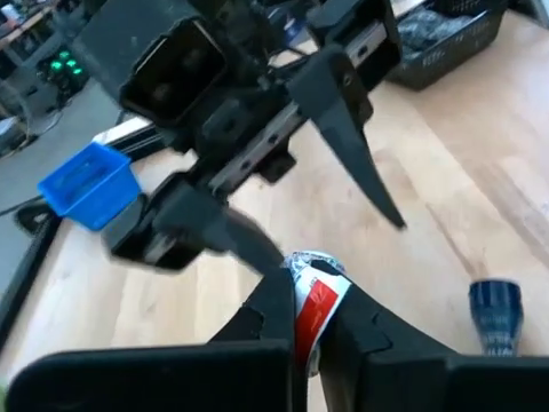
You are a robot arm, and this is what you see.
1. Under 12 inches from the camera, pixel (294, 184)? Format: JSON
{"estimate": false}
2. What's nearer the camera in this picture, pixel (30, 40) or pixel (398, 219)? Format: JSON
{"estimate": "pixel (398, 219)"}
3. Pixel (379, 267) is how far from pixel (20, 172) in inches? Format: JSON
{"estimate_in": 145.9}
4. I need to know: is pixel (20, 172) nearer the camera than pixel (119, 92) is? Format: JSON
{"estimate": false}
